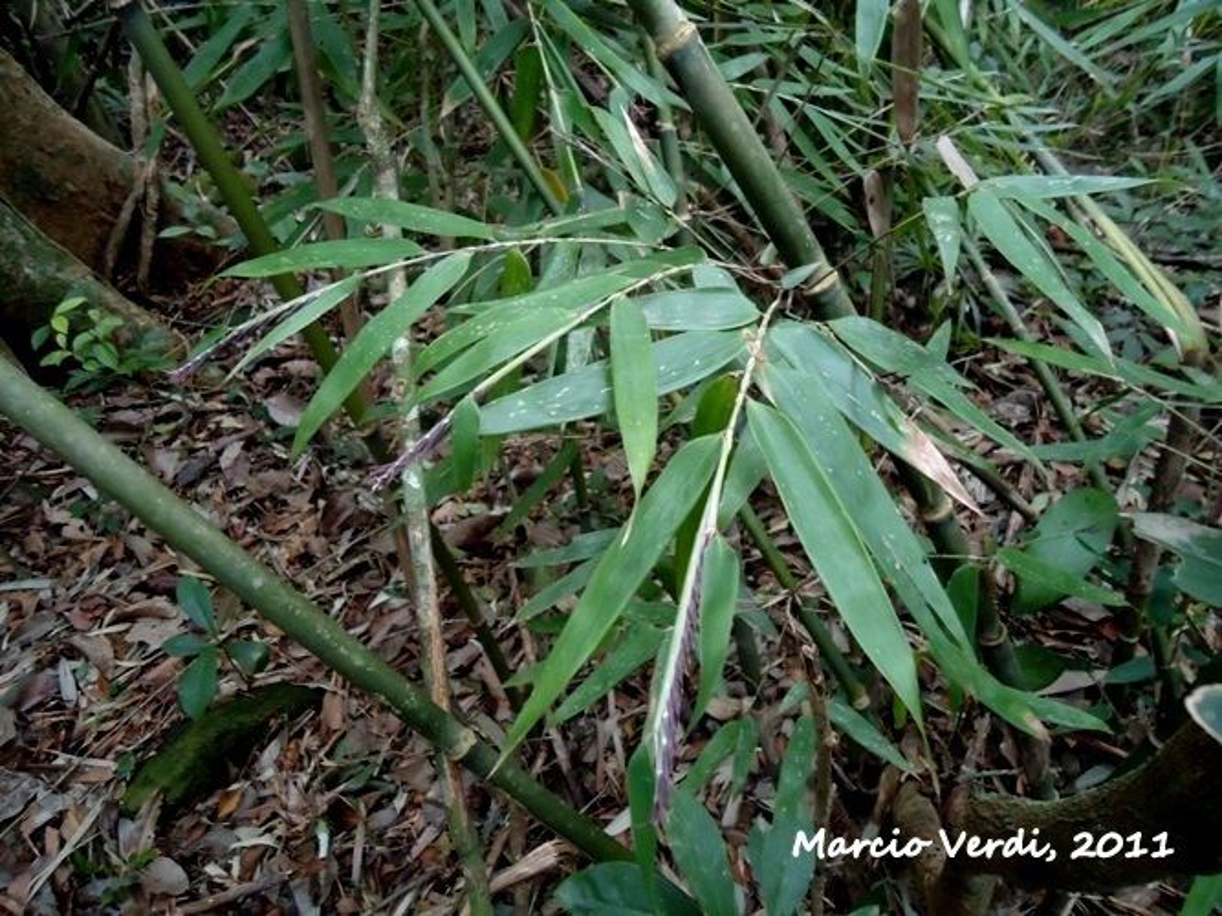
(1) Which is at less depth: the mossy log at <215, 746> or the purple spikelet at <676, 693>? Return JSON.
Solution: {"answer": "purple spikelet"}
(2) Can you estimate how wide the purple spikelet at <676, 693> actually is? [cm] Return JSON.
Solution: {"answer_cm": 0.9}
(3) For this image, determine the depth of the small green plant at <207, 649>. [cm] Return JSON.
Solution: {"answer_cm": 119.7}
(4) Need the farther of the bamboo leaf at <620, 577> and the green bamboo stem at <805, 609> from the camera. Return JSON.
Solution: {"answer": "green bamboo stem"}
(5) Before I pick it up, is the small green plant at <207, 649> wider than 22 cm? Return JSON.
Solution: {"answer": false}
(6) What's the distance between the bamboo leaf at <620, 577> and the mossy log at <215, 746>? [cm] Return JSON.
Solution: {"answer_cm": 86.0}
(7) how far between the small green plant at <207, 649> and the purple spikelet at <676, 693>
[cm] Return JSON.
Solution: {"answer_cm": 82.3}
